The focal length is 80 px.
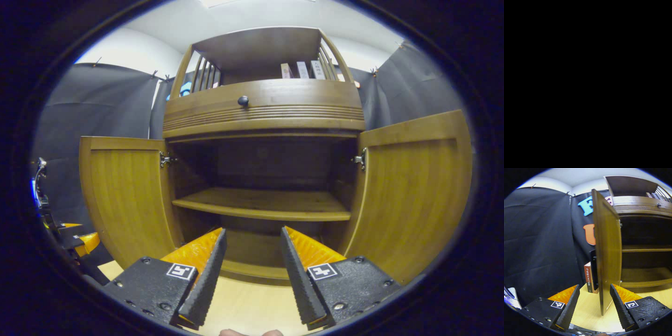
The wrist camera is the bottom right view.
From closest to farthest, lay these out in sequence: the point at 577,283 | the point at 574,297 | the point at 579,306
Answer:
the point at 574,297, the point at 579,306, the point at 577,283

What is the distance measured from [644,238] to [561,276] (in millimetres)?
904

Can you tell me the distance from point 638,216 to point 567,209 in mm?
794

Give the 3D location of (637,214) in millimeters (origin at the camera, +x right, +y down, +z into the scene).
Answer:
(246, -219, 273)

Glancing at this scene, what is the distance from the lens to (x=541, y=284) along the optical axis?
580mm

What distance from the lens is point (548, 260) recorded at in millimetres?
650

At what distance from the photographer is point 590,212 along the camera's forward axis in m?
0.81

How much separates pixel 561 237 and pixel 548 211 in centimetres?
37.1

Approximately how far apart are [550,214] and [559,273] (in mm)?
714

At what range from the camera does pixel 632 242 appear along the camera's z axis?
1.721 ft

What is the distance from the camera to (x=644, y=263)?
1.726ft

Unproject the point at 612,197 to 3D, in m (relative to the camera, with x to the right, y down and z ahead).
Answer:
(0.125, -0.367, 0.308)

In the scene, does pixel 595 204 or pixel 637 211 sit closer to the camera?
pixel 595 204

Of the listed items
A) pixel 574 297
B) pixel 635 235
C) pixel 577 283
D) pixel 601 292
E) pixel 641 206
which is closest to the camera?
pixel 574 297

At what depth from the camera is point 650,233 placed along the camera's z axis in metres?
0.44

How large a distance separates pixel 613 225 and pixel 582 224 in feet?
2.37

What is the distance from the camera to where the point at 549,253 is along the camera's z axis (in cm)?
65.9

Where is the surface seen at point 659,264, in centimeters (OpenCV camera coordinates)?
(68.4, 14.2, 46.8)

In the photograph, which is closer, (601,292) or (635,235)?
(601,292)

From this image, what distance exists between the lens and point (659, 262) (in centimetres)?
46.3

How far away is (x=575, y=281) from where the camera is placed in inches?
33.90

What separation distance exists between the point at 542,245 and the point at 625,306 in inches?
29.21

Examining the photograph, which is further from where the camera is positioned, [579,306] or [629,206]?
[579,306]
